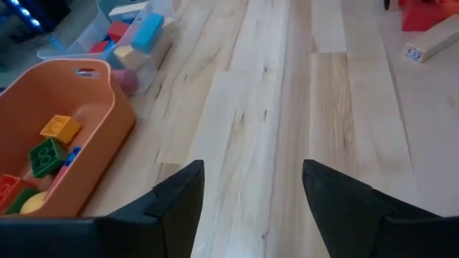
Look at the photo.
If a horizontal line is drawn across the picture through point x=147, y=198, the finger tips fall above it.
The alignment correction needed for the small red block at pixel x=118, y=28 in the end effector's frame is 191 mm to the left and 84 mm up.
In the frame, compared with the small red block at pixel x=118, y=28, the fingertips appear lower.
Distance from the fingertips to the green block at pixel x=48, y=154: 293 mm.
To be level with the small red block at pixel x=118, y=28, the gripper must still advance 304 mm.
